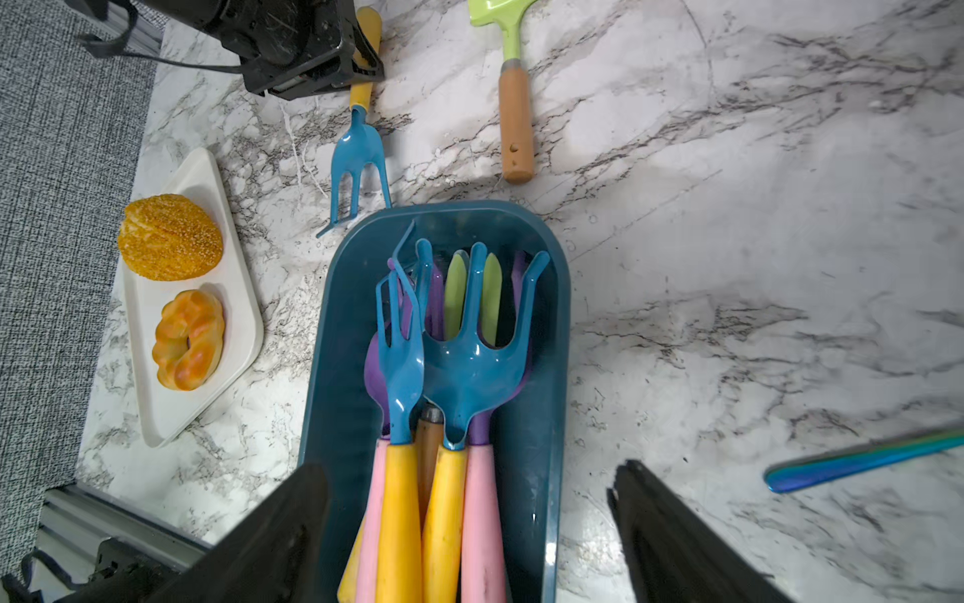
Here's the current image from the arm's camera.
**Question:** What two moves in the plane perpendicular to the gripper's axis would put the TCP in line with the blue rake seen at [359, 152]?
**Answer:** left by 10.1 cm, up by 5.8 cm

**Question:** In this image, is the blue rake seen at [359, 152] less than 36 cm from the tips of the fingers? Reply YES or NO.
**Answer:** YES

